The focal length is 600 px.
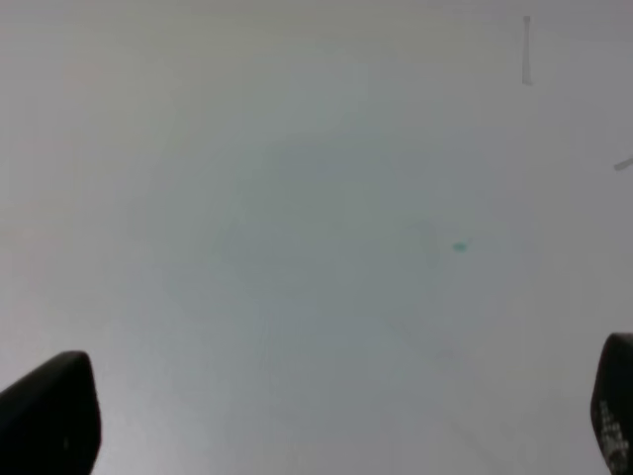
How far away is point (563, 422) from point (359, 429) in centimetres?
10.7

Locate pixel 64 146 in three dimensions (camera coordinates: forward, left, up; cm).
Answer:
(45.7, 18.8, 6.5)

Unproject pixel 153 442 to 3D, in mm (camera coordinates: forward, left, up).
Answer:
(318, 84, -110)

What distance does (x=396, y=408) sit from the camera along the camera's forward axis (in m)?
0.325

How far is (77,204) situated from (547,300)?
1.037ft

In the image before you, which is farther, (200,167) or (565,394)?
(200,167)

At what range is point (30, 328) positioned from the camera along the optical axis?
14.24 inches

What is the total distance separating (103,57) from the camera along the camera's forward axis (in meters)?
0.522

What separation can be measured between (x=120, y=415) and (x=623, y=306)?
11.62 inches

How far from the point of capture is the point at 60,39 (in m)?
0.539

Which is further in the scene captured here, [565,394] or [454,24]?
[454,24]

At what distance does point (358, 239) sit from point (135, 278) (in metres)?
0.145

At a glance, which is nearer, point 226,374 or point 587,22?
point 226,374

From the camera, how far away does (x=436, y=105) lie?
0.479 m

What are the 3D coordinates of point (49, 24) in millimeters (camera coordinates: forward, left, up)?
(554, 242, 191)

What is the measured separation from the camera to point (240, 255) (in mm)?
391

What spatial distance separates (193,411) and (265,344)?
54 millimetres

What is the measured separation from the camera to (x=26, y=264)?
0.391 metres

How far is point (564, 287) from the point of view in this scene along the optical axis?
370 millimetres

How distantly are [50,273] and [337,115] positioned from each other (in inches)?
9.36

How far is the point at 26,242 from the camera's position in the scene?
1.317ft
